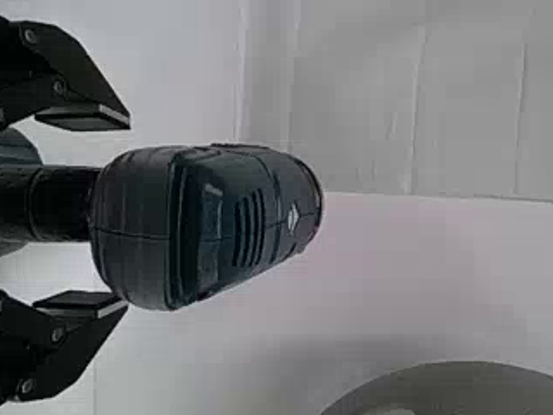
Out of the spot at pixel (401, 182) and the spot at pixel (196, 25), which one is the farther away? the spot at pixel (401, 182)
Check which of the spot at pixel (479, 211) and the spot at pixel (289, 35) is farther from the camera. the spot at pixel (289, 35)
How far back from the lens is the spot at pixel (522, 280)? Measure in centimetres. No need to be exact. 28cm
